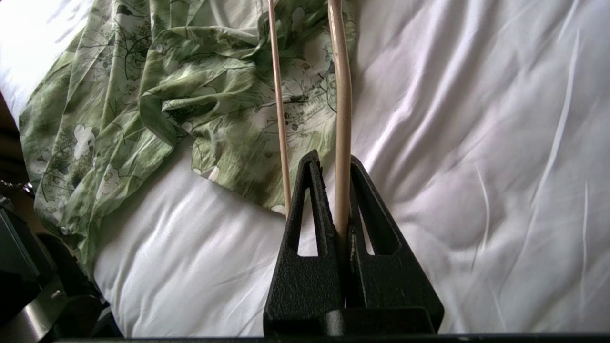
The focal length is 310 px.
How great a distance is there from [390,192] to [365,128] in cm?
7.1

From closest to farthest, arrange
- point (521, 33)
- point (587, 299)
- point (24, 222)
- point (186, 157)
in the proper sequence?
point (587, 299) < point (521, 33) < point (186, 157) < point (24, 222)

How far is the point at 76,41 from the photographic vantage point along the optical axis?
0.461 m

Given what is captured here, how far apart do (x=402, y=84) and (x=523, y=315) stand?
0.743 ft

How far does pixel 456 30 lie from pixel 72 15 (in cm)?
65.9

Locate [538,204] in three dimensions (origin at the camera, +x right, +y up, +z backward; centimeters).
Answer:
(19.1, -2.6, -24.7)

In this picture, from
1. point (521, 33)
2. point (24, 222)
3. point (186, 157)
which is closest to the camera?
point (521, 33)

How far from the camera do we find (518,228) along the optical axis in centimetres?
24.8

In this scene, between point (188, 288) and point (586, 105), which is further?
point (188, 288)

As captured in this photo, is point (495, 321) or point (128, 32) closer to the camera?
point (495, 321)

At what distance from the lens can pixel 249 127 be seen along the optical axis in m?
0.326

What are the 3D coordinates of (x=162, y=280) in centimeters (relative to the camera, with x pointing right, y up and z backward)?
(-16.1, -12.0, -34.1)

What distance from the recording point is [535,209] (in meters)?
0.247

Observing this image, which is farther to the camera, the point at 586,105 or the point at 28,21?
the point at 28,21

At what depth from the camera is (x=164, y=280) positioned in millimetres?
340

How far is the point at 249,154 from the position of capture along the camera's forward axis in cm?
31.4

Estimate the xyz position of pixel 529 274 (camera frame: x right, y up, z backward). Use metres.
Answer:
(0.176, -0.080, -0.238)

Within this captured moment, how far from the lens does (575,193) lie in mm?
241

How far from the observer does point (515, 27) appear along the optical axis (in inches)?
11.29

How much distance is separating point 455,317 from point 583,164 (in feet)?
0.529

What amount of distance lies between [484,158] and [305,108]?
18.7 centimetres

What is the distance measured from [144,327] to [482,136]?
400 millimetres

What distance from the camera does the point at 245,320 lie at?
0.294 m
